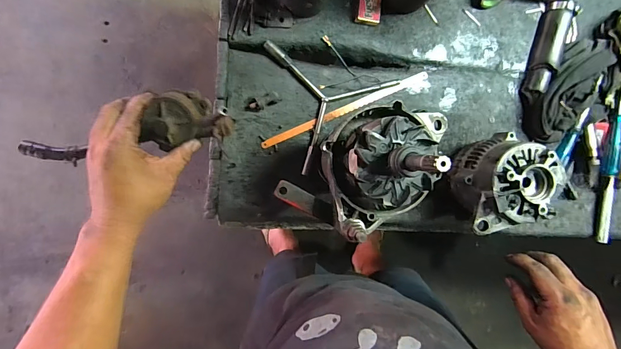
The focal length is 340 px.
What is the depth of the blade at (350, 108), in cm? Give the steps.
Opposite edges: (260, 144), (427, 76)
Actual size across the view ≈ 30.6 cm
Size in the image = √((427 − 260)² + (144 − 76)²) = 180 px
Distance from the camera = focal length × actual size / size in the image = 340 × 30.6 / 180 = 57.8 cm
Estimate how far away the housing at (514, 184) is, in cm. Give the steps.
Opposite edges: (448, 180), (566, 180)
Actual size across the view ≈ 18.4 cm
Size in the image = 566 − 448 = 118 px
Distance from the camera = focal length × actual size / size in the image = 340 × 18.4 / 118 = 53.0 cm
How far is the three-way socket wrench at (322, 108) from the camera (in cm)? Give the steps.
Opposite edges: (304, 174), (398, 80)
Actual size across the view ≈ 22.2 cm
Size in the image = √((398 − 304)² + (174 − 80)²) = 133 px
Distance from the camera = focal length × actual size / size in the image = 340 × 22.2 / 133 = 56.8 cm
